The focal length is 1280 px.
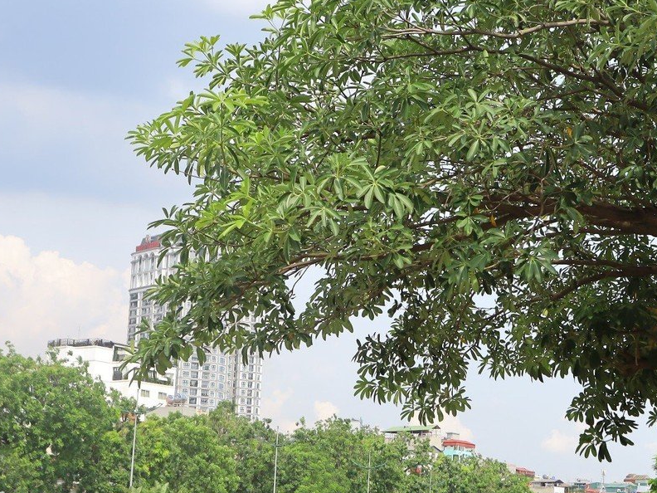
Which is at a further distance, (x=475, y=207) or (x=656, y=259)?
(x=656, y=259)

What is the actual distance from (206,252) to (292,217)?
7.20 ft

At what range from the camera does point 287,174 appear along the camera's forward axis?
8.64 metres

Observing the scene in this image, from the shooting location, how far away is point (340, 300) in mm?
8940

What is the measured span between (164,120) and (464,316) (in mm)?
3287

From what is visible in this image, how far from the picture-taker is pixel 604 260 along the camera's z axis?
34.3 feet

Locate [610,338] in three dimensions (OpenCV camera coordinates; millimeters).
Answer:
(2319, 750, 10334)

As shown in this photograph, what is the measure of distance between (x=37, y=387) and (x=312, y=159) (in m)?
63.8

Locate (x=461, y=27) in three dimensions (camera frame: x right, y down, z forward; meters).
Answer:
(0.94, -1.53, 9.05)

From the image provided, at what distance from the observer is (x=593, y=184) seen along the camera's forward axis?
9.11 metres

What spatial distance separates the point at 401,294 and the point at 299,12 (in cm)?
234

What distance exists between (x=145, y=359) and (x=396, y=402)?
9.83ft

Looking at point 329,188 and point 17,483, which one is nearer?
point 329,188

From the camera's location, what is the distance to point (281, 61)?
9.78m

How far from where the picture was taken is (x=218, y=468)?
7986cm

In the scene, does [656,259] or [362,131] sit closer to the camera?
[362,131]

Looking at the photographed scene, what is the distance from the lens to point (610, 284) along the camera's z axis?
11.5 meters

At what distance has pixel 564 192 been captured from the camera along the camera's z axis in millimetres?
8340

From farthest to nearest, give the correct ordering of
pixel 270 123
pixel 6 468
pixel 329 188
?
1. pixel 6 468
2. pixel 270 123
3. pixel 329 188

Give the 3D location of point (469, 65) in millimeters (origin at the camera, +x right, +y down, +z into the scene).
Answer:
(1007, -1289, 9160)

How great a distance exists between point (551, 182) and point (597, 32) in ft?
3.71

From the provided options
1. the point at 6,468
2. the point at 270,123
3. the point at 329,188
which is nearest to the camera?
the point at 329,188

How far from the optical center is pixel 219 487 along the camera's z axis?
7922 centimetres
